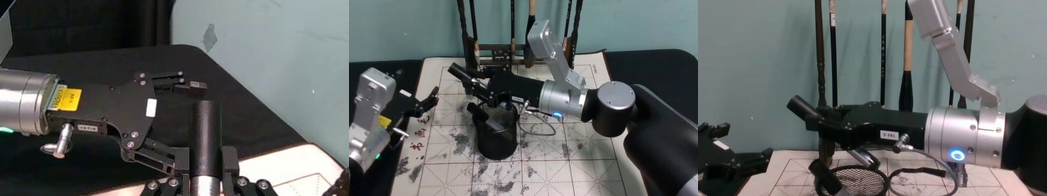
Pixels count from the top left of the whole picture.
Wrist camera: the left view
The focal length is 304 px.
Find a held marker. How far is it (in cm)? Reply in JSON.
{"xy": [206, 131], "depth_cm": 16.6}
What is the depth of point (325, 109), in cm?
45.2
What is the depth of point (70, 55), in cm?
66.7
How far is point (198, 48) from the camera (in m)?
0.743
